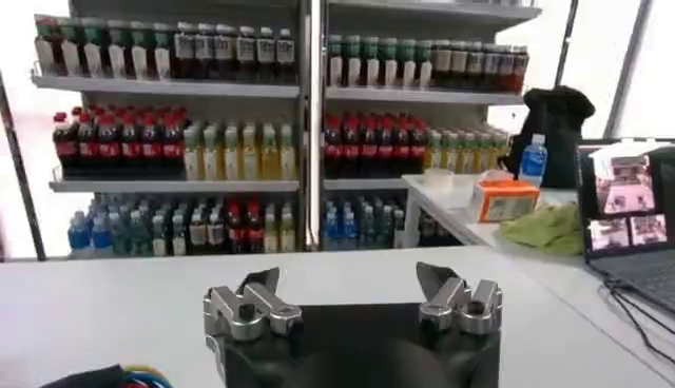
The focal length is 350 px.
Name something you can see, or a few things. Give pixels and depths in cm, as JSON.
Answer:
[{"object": "laptop", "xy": [632, 221], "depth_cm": 70.6}]

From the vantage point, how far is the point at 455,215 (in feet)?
3.03

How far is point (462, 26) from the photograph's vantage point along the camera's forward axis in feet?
5.28

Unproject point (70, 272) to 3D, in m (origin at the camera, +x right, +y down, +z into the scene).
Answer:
(-0.450, 0.120, 0.572)

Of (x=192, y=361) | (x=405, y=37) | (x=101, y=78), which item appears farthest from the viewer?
(x=405, y=37)

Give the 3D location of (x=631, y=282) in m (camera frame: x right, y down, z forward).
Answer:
(0.504, 0.142, 0.600)

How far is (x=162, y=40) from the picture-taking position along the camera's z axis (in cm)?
121.0

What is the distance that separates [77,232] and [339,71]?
1.16 m

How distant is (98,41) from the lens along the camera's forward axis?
117.9cm

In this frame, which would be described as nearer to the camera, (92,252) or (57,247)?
(92,252)

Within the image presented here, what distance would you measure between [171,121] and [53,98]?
911mm

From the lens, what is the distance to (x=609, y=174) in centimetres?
70.4

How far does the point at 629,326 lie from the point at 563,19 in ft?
6.56

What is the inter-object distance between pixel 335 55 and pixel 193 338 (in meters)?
1.15

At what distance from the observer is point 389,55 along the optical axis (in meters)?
1.35

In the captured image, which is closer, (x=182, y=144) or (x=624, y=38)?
(x=182, y=144)

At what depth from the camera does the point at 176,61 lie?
49.05 inches

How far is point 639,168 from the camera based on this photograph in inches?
28.39
